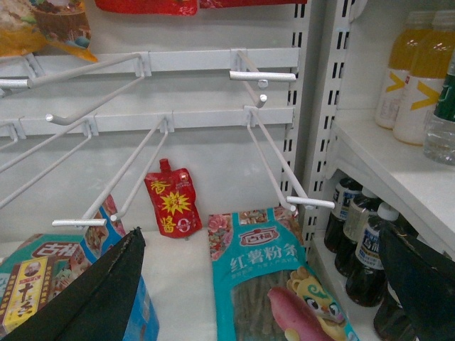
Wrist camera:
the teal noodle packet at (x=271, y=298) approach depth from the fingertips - 20.6 cm
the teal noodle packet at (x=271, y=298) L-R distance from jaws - 4.7 cm right
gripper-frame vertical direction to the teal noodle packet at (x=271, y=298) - down
